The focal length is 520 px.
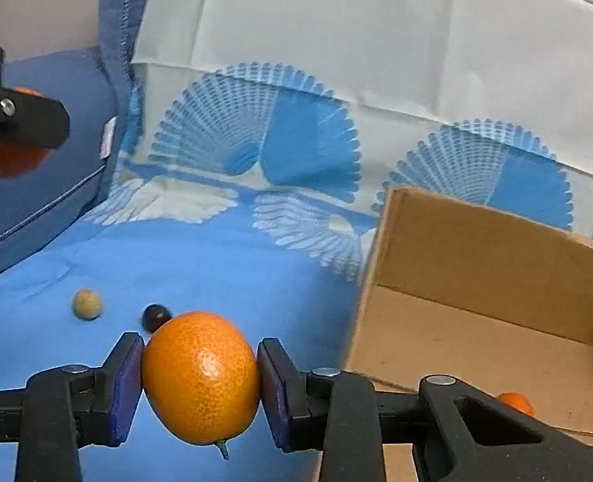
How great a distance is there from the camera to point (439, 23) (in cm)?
58.8

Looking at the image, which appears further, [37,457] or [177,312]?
[177,312]

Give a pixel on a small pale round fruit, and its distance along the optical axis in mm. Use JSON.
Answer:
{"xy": [88, 302], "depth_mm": 412}

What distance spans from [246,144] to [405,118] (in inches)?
8.04

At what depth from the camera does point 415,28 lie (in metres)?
0.594

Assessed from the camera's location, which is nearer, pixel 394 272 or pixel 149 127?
pixel 394 272

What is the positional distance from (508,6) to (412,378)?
1.552ft

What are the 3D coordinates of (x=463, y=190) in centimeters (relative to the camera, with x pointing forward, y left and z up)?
(63.0, -21.4, 6.1)

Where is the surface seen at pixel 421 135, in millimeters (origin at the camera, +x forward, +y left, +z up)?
(617, -156, 127)

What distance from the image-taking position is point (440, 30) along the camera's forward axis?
590 millimetres

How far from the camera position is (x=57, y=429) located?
71 millimetres

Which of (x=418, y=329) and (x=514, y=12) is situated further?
(x=514, y=12)

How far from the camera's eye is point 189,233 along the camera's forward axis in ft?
1.868

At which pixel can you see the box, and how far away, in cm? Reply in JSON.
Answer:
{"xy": [484, 316], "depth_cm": 47.5}

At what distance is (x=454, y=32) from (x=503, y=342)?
37.3cm

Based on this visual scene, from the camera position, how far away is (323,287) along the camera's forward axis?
52.6 centimetres

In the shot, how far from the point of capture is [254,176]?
66.7 centimetres

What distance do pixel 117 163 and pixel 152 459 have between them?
0.466m

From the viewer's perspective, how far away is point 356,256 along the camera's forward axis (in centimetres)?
56.9
